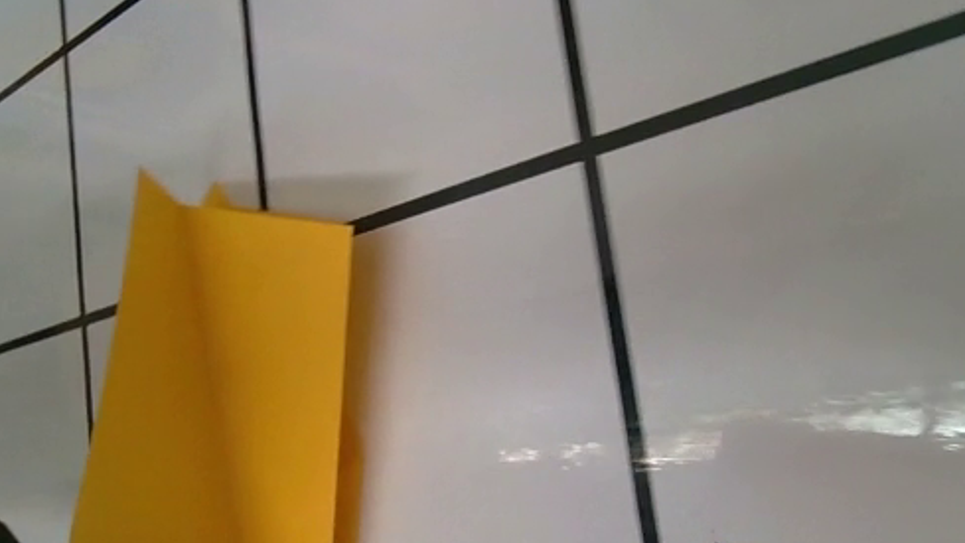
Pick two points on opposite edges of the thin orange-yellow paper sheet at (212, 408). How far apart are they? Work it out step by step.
Physical size ≈ 6.0 cm
Edges: (105, 388), (339, 433)
Apparent size = √((339 − 105)² + (433 − 388)²) = 238 px
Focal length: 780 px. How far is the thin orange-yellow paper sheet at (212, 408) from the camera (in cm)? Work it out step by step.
Distance = focal length × physical size ÷ apparent size = 780 × 6.0 ÷ 238 = 19.7 cm
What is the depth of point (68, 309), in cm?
27.5
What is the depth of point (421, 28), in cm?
18.5
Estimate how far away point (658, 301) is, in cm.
14.9
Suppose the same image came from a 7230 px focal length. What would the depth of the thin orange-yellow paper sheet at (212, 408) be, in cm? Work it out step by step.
Distance = focal length × physical size ÷ apparent size = 7230 × 6.0 ÷ 238 = 182.3 cm
